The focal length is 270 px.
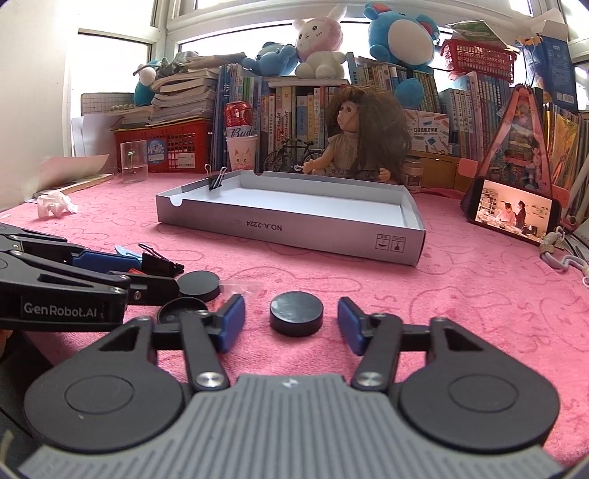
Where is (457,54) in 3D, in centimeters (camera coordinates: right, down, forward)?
(42.3, -46.0, 48.9)

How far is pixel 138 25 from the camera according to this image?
2.266ft

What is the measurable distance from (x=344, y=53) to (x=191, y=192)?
554 millimetres

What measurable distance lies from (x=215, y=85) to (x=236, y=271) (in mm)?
635

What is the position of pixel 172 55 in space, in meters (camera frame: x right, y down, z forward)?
(-0.484, -0.729, 0.864)

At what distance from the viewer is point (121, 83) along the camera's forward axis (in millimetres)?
752

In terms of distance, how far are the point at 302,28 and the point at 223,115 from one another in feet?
1.196

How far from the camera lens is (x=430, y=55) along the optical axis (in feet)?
1.844

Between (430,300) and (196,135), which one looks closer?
(430,300)

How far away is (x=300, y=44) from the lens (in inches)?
26.00

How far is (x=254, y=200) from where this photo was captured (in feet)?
1.419

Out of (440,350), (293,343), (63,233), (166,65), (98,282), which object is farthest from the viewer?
(166,65)

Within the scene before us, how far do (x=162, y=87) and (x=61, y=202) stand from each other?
1.600ft

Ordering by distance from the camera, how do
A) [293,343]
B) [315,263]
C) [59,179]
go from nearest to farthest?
[293,343] → [315,263] → [59,179]

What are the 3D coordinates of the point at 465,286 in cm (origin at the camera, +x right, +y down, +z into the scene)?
(15.1, 4.5, 20.2)

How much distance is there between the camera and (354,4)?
1.994ft

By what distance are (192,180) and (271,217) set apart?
41.9 centimetres

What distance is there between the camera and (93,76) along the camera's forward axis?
2.043ft

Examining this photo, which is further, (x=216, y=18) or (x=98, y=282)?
(x=216, y=18)

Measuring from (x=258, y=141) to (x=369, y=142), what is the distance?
12.25 inches

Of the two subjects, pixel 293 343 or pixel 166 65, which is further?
pixel 166 65

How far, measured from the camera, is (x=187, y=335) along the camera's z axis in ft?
0.254

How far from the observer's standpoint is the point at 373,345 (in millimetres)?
73
